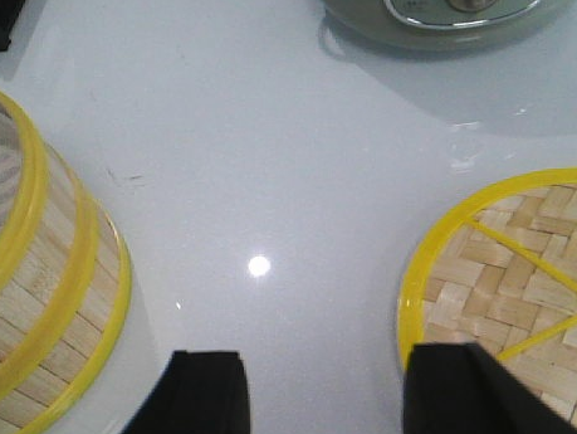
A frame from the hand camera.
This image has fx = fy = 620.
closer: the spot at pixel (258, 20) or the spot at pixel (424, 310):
the spot at pixel (424, 310)
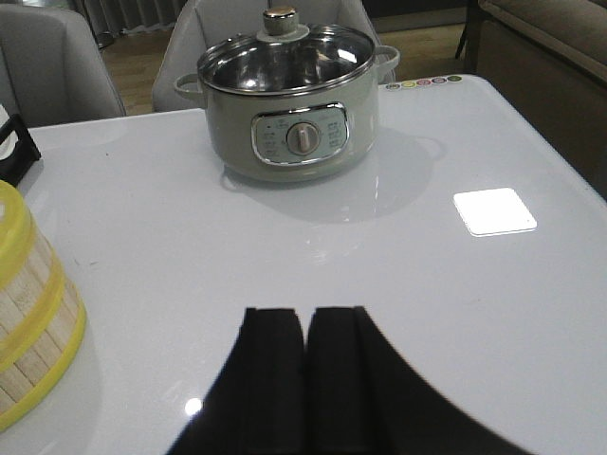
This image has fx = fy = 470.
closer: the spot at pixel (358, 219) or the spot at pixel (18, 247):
the spot at pixel (18, 247)
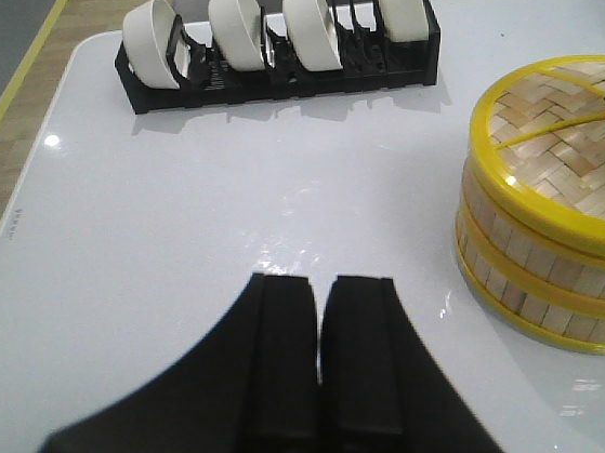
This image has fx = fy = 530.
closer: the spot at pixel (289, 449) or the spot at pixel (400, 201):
the spot at pixel (289, 449)
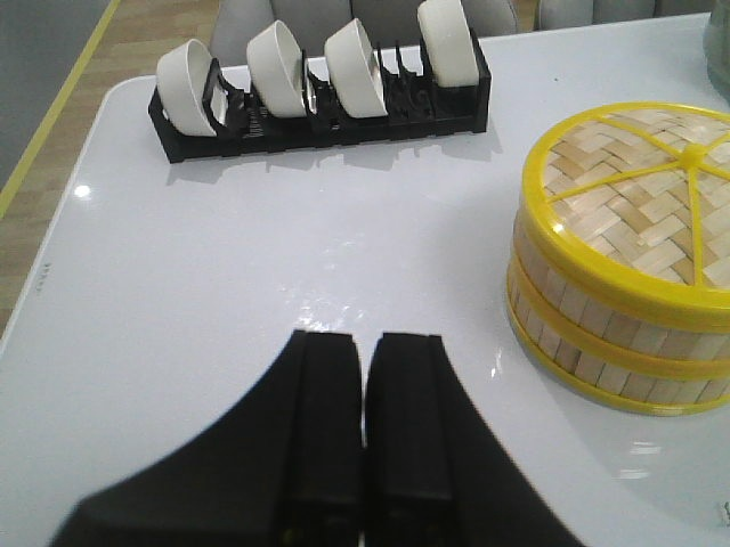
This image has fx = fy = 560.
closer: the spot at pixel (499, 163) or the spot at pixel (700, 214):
the spot at pixel (700, 214)
